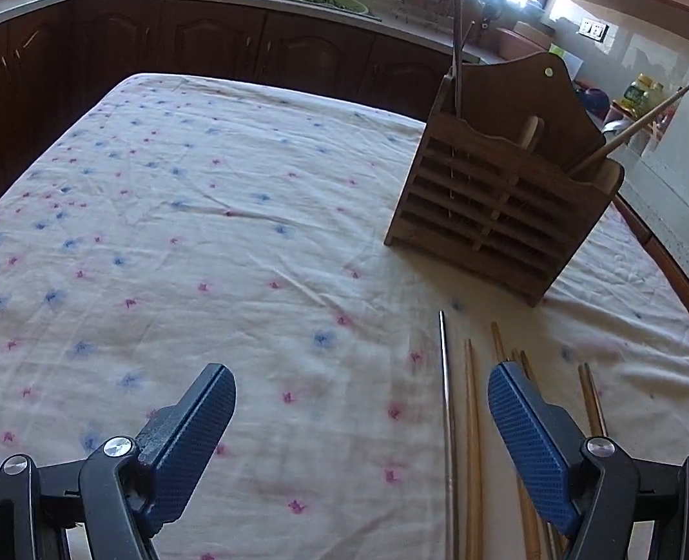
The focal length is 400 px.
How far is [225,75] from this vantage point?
115.0cm

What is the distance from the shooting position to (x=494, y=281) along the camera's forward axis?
31.7 cm

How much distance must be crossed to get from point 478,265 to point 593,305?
14.0cm

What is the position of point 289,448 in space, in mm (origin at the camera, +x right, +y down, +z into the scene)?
(-27, 81, 178)

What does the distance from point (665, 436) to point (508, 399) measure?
0.907 ft

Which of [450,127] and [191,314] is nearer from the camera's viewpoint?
[191,314]

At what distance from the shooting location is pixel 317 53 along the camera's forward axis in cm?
112.4

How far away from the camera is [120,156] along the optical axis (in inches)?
12.14

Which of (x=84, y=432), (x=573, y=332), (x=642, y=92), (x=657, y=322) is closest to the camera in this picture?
(x=84, y=432)

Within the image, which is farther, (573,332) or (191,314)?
(573,332)

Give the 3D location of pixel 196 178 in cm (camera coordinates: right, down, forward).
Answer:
(-12.5, -8.4, 31.2)

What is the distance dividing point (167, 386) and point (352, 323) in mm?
117

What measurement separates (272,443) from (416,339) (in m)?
0.116

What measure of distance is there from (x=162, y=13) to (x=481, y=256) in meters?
1.267

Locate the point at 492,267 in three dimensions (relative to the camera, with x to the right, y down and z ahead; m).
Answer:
(0.117, -0.009, 0.303)

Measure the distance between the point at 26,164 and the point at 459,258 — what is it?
1360 mm

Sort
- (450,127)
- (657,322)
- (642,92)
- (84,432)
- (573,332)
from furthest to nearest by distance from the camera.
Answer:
(642,92)
(657,322)
(573,332)
(450,127)
(84,432)

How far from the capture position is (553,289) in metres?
0.335

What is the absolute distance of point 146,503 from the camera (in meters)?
0.063

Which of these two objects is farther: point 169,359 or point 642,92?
point 642,92

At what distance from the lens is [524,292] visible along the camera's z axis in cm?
30.7

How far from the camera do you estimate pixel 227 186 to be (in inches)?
12.40

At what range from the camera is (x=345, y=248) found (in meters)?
0.298
